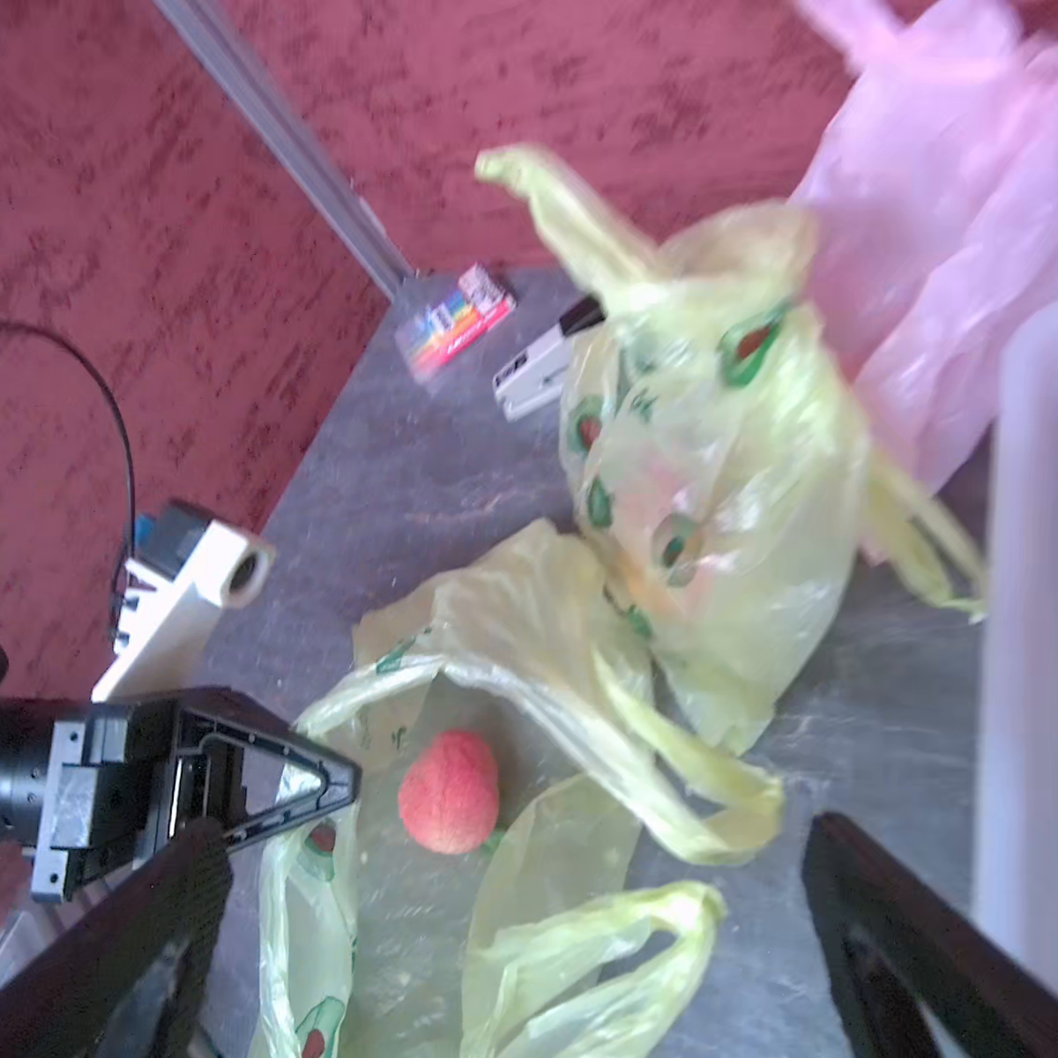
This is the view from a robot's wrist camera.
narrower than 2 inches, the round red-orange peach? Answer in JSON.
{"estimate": false}
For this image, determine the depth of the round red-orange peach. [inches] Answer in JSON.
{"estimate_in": 14.4}
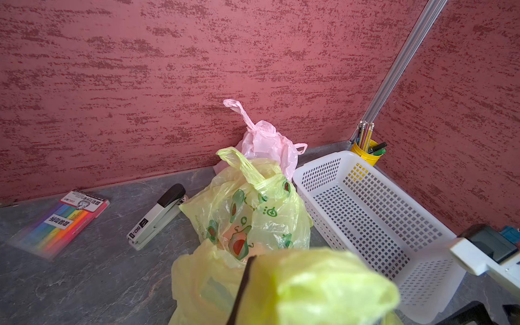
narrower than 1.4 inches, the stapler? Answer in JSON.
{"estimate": false}
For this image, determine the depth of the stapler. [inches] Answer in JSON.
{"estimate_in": 15.9}
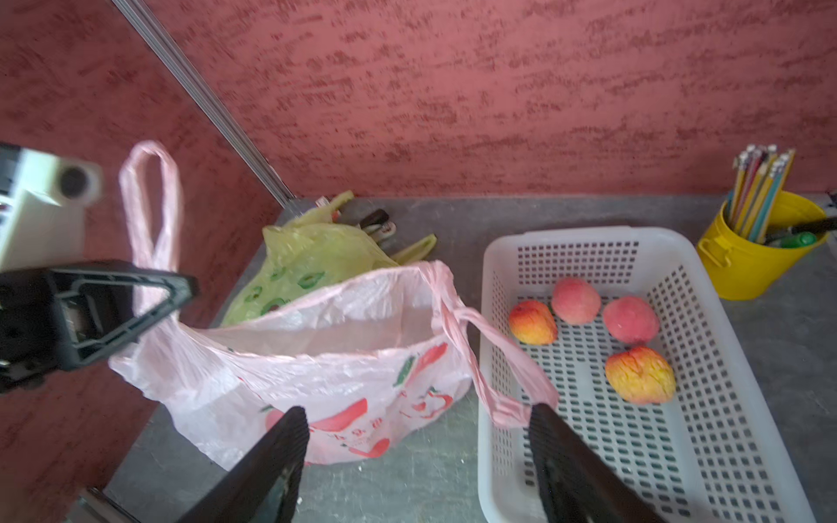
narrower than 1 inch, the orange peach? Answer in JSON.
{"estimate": false}
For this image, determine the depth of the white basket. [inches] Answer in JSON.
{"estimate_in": 17.0}
